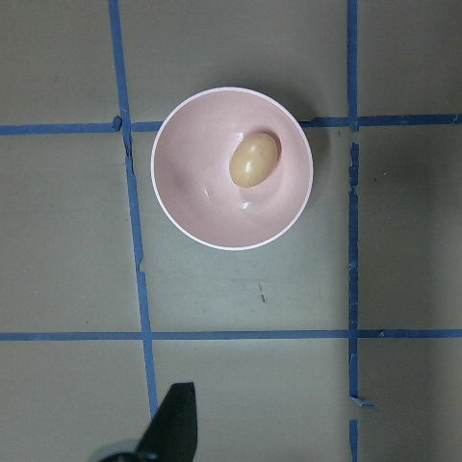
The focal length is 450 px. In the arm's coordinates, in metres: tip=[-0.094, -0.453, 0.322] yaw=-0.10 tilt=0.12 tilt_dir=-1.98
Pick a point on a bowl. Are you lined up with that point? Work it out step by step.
Bowl: at (224, 216)
Going straight down, the gripper lands at: (316, 219)
Error right in the image: about -0.095 m
Error up in the image: about 0.008 m
Image right, in the arm's axes = (cos(yaw), sin(yaw)) = (cos(-0.10), sin(-0.10)) = (0.995, -0.100)
Image up, in the arm's axes = (-sin(yaw), cos(yaw)) = (0.100, 0.995)
Move = error right * image right + error up * image up = -0.095 * (0.995, -0.100) + 0.008 * (0.100, 0.995) = (-0.094, 0.017) m
Target = tip + move = (-0.094, -0.453) + (-0.094, 0.017) = (-0.188, -0.436) m
Length of the move = sqrt((-0.094)^2 + 0.017^2) = 0.096 m
Lined up (within 0.02 m)? 0.096 >= 0.02, so no
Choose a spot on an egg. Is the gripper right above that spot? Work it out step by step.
Egg: at (256, 154)
Going straight down, the gripper lands at: (316, 219)
Error right in the image: about -0.058 m
Error up in the image: about 0.072 m
Image right, in the arm's axes = (cos(yaw), sin(yaw)) = (cos(-0.10), sin(-0.10)) = (0.995, -0.100)
Image up, in the arm's axes = (-sin(yaw), cos(yaw)) = (0.100, 0.995)
Move = error right * image right + error up * image up = -0.058 * (0.995, -0.100) + 0.072 * (0.100, 0.995) = (-0.051, 0.077) m
Target = tip + move = (-0.094, -0.453) + (-0.051, 0.077) = (-0.145, -0.376) m
Length of the move = sqrt((-0.051)^2 + 0.077^2) = 0.092 m
Lined up (within 0.02 m)? 0.092 >= 0.02, so no
